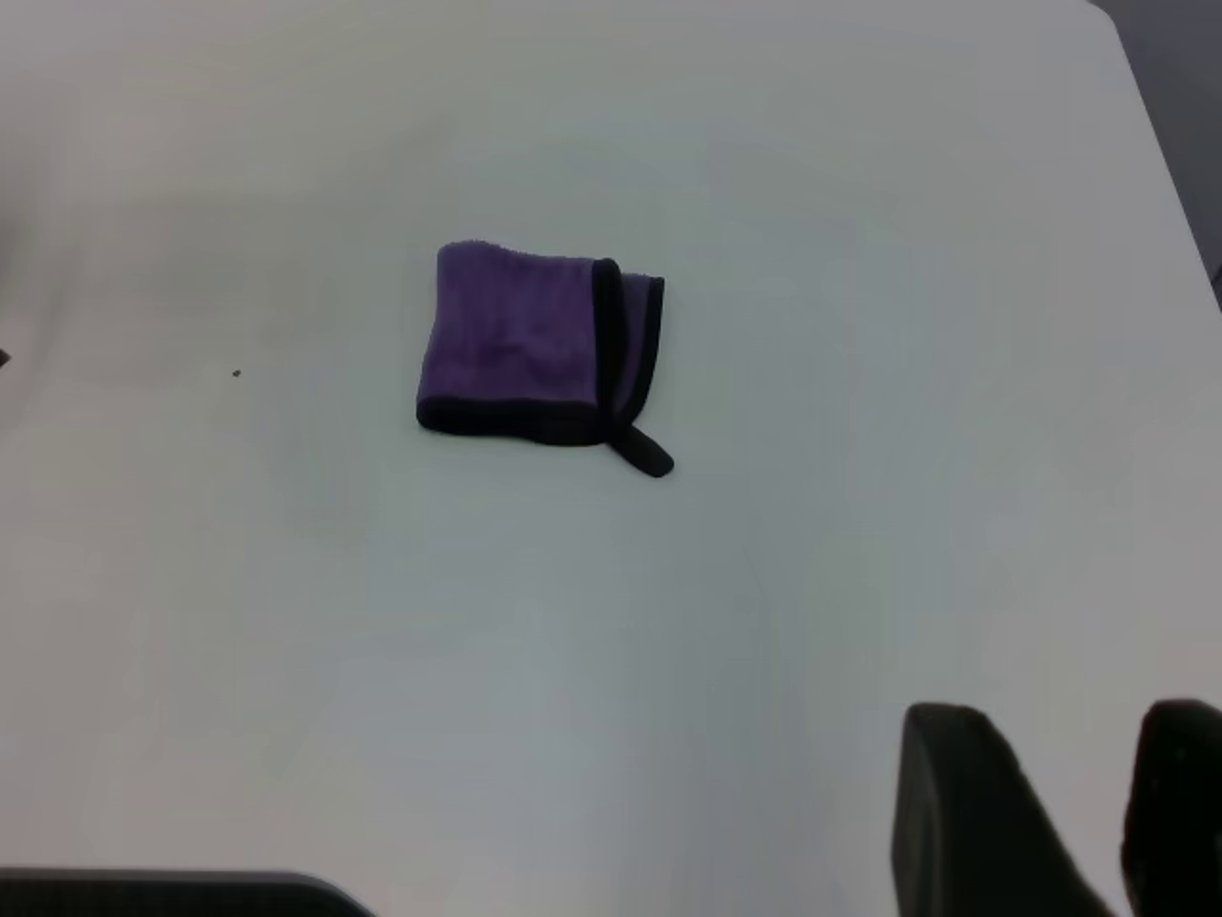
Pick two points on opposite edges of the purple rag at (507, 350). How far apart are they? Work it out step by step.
Physical span ≈ 11.3 cm
Opposite edges: (429, 339), (652, 371)
Span in the image = sqrt((652 - 429)^2 + (371 - 339)^2) = 225 px
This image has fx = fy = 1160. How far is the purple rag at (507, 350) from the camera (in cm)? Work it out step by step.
Distance from the camera = focal length * physical span / span in the image = 1160 * 11.3 / 225 = 58.3 cm
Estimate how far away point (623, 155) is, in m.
0.676
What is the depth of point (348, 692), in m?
0.498
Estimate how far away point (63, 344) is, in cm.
59.3
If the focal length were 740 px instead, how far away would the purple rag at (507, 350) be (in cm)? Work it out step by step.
Distance from the camera = focal length * physical span / span in the image = 740 * 11.3 / 225 = 37.2 cm
